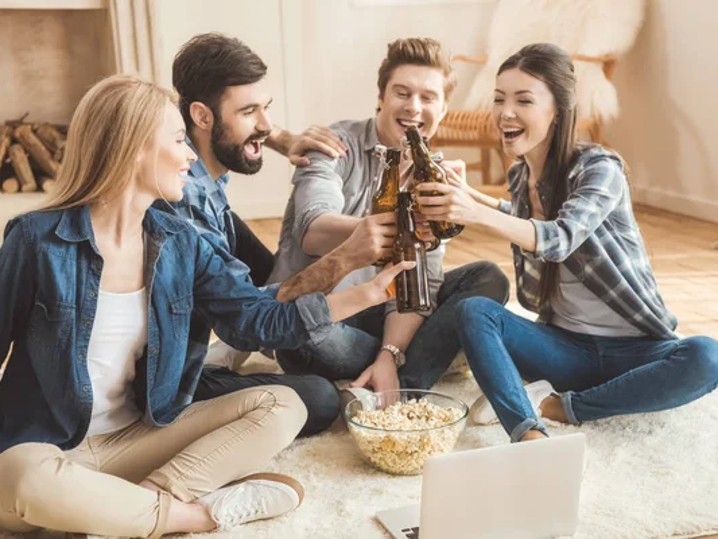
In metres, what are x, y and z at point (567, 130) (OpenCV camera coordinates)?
(0.44, -0.29, 1.98)

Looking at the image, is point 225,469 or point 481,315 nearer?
point 225,469

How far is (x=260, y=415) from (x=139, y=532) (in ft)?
0.99

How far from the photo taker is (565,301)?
205 cm

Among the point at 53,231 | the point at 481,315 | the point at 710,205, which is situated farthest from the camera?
the point at 710,205

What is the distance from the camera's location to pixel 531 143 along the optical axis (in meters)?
1.98

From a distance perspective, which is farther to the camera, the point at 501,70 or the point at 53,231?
the point at 501,70

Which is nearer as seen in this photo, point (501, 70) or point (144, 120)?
point (144, 120)

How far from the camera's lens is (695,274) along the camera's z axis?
3.35m

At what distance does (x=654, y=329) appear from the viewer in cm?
198

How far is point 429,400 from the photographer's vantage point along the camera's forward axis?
196cm

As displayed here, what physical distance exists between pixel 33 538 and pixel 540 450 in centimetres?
86

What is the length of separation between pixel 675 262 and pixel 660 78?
1.38 m

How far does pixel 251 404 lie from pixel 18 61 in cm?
309

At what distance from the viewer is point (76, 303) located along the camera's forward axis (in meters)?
1.55

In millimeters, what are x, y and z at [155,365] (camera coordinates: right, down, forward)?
(-348, 165, 1635)

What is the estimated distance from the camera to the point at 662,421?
79.9 inches

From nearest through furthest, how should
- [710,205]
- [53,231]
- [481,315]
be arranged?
[53,231], [481,315], [710,205]

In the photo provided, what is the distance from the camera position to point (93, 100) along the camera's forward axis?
5.08 feet

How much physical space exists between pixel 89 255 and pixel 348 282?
74 cm

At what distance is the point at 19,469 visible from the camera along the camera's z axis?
1.47 meters

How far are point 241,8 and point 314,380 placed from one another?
275 centimetres

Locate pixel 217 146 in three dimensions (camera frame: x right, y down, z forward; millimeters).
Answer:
(-312, -272, 2109)
